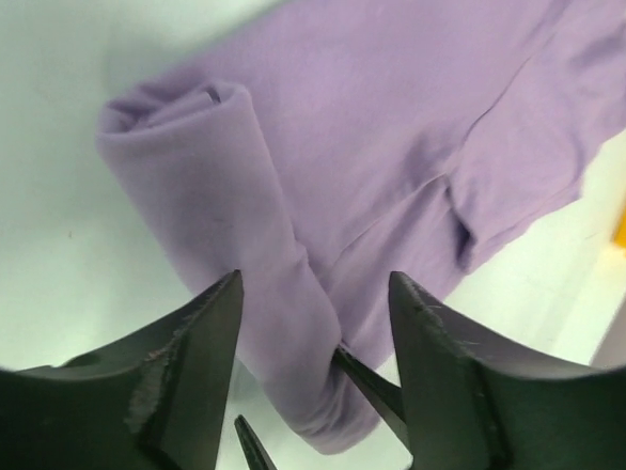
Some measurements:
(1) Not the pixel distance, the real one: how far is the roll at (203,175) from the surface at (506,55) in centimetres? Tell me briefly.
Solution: roughly 20.5 centimetres
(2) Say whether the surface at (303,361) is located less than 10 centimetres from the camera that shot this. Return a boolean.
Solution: False
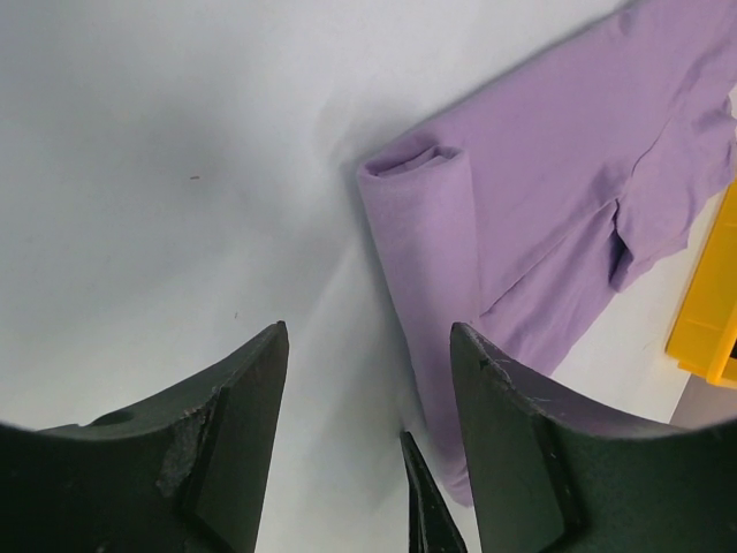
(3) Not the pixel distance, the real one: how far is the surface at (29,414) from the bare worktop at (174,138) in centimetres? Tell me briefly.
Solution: roughly 10.1 centimetres
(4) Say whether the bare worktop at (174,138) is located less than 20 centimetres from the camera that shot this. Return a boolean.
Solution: True
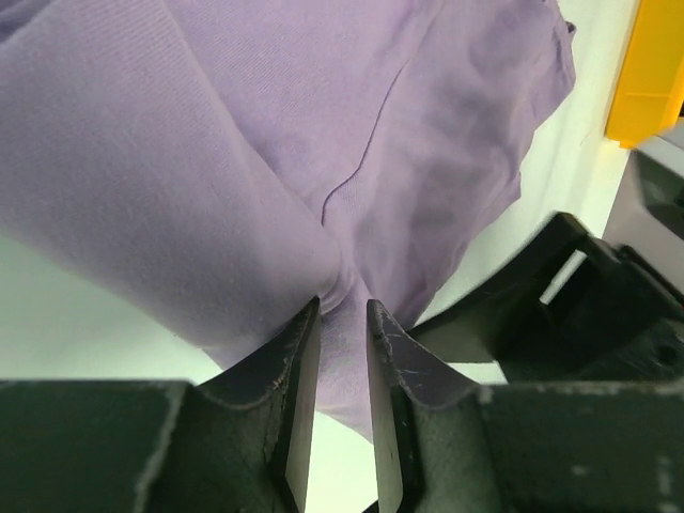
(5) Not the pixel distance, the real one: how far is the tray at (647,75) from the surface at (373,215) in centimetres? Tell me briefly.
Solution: roughly 41.3 centimetres
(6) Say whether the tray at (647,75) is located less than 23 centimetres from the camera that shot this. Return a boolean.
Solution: False
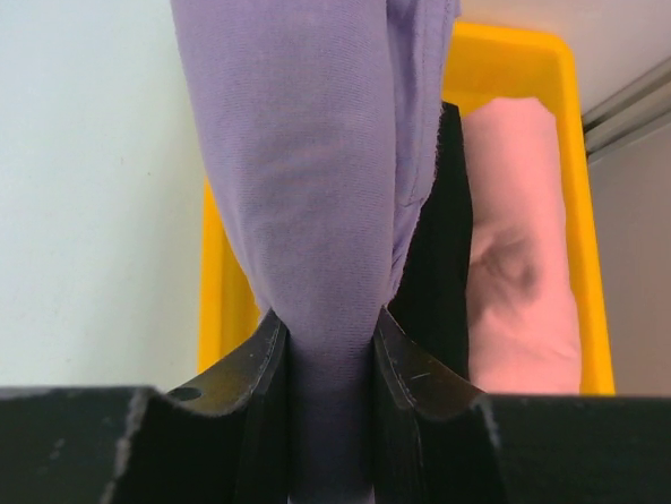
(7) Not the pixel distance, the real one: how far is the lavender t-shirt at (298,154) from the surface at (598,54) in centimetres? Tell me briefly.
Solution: roughly 33.0 centimetres
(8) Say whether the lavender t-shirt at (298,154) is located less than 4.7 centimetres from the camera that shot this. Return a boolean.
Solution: False
